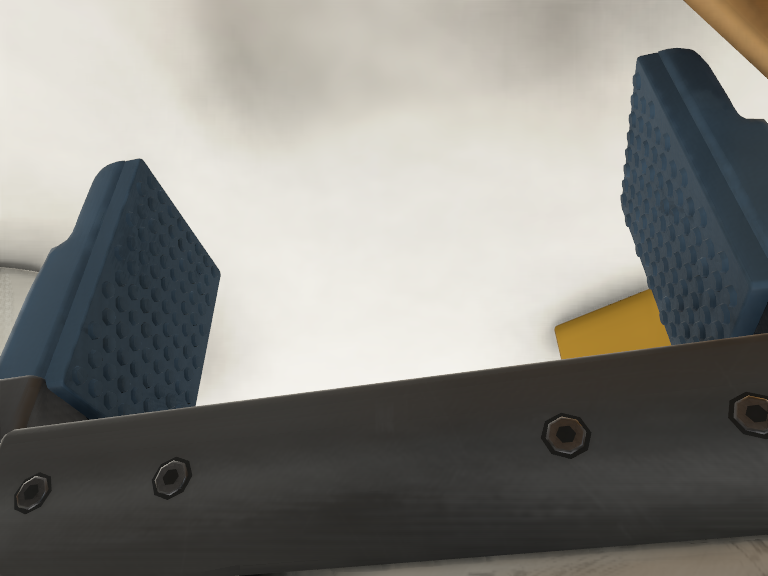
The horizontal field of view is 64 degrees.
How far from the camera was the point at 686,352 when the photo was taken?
0.064 metres

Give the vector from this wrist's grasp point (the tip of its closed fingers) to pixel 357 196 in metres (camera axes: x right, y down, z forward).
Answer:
(-0.010, -0.005, 0.057)

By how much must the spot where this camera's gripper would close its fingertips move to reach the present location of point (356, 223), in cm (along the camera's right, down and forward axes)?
(-1.1, 0.2, 6.6)

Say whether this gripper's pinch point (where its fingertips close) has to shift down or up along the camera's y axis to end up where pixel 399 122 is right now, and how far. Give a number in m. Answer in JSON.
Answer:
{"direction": "up", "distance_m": 0.022}

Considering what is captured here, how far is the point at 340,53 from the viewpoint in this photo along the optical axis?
0.149m

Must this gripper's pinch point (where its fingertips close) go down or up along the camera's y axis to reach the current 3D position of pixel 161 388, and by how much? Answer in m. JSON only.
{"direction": "down", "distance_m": 0.041}

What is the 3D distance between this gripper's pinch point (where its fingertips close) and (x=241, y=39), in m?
0.054

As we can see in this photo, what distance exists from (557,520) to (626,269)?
177 millimetres

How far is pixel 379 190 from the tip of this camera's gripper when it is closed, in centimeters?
5.6

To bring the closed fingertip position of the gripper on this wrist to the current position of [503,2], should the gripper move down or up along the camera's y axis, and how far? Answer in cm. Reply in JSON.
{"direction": "up", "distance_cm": 4.3}

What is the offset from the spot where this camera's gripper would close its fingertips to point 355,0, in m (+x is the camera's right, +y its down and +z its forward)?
(-0.008, -0.043, 0.009)

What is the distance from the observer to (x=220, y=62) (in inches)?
5.90

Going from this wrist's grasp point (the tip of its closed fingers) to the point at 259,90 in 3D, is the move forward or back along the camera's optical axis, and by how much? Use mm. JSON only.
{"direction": "forward", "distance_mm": 27}

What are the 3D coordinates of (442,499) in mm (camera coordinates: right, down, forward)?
(6, 21, 60)

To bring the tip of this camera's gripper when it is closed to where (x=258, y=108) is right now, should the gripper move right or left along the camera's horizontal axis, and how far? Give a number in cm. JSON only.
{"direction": "left", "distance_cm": 3.5}

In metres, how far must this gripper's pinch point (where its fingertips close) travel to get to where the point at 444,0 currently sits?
0.045

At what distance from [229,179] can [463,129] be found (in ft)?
0.227

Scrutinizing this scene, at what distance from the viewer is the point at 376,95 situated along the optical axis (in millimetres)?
158

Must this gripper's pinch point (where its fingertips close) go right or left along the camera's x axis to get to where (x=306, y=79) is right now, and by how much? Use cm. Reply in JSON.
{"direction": "left", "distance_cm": 2.1}

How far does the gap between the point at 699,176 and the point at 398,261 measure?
0.130 m
